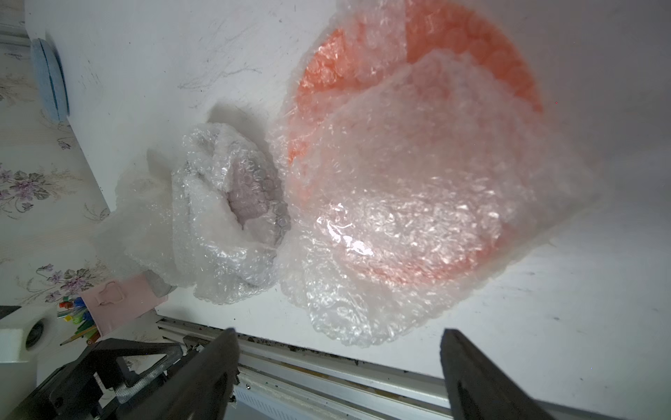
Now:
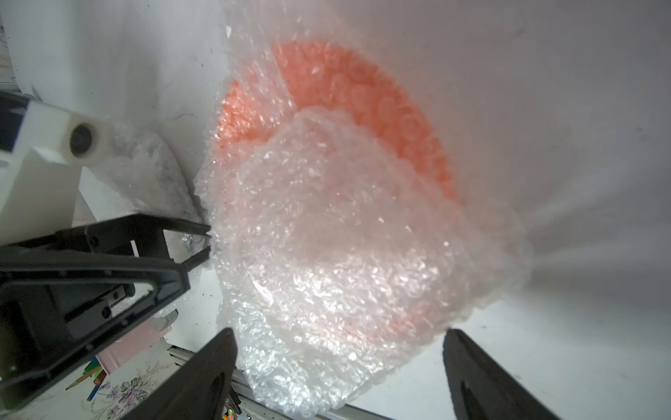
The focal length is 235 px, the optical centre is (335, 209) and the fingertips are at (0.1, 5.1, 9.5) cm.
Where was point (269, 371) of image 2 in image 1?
[331, 304]
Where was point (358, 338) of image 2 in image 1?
[425, 273]
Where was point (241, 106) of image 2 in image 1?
[338, 56]
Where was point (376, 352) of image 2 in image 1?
[442, 286]
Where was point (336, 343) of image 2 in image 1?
[398, 278]
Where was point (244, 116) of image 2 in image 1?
[339, 65]
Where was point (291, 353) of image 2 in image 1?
[355, 287]
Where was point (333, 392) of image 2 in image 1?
[391, 325]
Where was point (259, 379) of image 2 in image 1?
[320, 311]
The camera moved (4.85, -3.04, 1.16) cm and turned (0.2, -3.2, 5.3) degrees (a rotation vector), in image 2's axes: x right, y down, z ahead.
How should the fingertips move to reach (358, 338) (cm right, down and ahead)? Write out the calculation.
In image 1: (425, 273)
Lens distortion: small
Without the rotation = (425, 273) rotated by (-0.2, 3.2, -5.3) degrees = (446, 266)
Parallax in x = 446 - 358 = 88 px
Pixels from centre = 446 - 335 = 111 px
Depth = (focal length × move right - pixels from centre × move ahead) / parallax = (235 × 4.85 - 111 × 1.16) / 88 = (1139.75 - 128.76) / 88 = 1010.99 / 88 = 11.5 cm
Right of the camera ≈ 1.1 cm
Down from the camera ≈ 5.9 cm
From the fingertips = (right, down, depth) - fingertips = (1.1, 5.9, 11.5) - (0.1, 5.1, 9.5) = (1.0, 0.8, 2.0) cm
Between the fingers? maybe
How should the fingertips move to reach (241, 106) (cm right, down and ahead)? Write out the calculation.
In image 1: (338, 56)
Lens distortion: small
Without the rotation = (338, 56) rotated by (-0.2, 3.2, -5.3) degrees = (337, 57)
Parallax in x = 337 - 241 = 96 px
Pixels from centre = 337 - 335 = 2 px
Depth = (focal length × move right - pixels from centre × move ahead) / parallax = (235 × 4.85 - 2 × 1.16) / 96 = (1139.75 - 2.32) / 96 = 1137.43 / 96 = 11.8 cm
Right of the camera ≈ -4.8 cm
Down from the camera ≈ -4.8 cm
From the fingertips = (right, down, depth) - fingertips = (-4.8, -4.8, 11.8) - (0.1, 5.1, 9.5) = (-4.9, -9.9, 2.3) cm
Between the fingers? no
